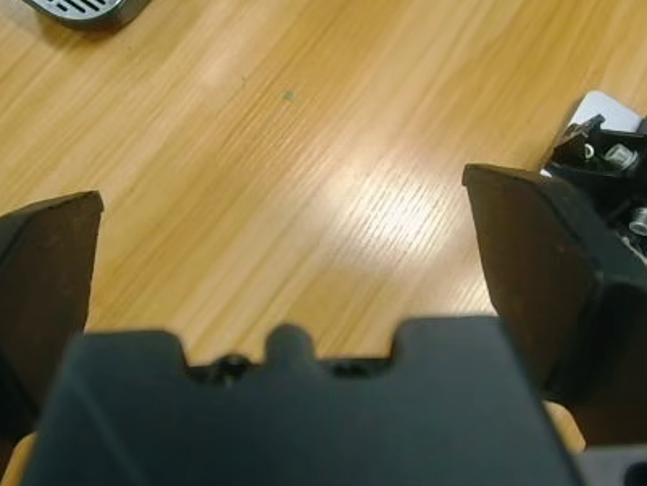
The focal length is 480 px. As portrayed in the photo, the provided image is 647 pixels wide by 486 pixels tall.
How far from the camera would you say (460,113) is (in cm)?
33.9

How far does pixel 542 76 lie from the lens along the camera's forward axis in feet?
1.16

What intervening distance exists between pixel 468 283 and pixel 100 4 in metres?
0.29

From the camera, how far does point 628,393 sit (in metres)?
0.08

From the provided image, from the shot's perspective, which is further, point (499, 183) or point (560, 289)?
point (499, 183)

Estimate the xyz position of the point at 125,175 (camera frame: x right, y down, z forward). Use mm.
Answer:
(-127, -43, 296)

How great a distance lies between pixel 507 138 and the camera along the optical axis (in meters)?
0.34

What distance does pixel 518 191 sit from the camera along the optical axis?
0.10 meters

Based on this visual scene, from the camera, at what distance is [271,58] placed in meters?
0.33

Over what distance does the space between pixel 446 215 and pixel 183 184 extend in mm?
173

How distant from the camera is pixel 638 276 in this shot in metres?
0.08

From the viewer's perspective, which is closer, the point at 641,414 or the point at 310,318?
the point at 641,414

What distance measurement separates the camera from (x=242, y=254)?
0.30 meters

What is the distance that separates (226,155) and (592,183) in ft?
0.76

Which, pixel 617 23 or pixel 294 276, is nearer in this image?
pixel 294 276

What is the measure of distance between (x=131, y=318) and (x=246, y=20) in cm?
21.6

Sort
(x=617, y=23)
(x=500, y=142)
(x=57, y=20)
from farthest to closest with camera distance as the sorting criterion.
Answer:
(x=617, y=23) → (x=500, y=142) → (x=57, y=20)

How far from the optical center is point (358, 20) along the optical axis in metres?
0.34

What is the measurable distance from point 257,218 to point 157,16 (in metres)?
0.16

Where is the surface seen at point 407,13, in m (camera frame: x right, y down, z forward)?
(0.060, -0.165, 0.347)

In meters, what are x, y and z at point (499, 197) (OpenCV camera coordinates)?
(0.039, -0.010, 0.111)

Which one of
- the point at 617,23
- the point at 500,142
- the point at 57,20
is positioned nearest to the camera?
the point at 57,20

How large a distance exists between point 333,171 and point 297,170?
0.077 feet
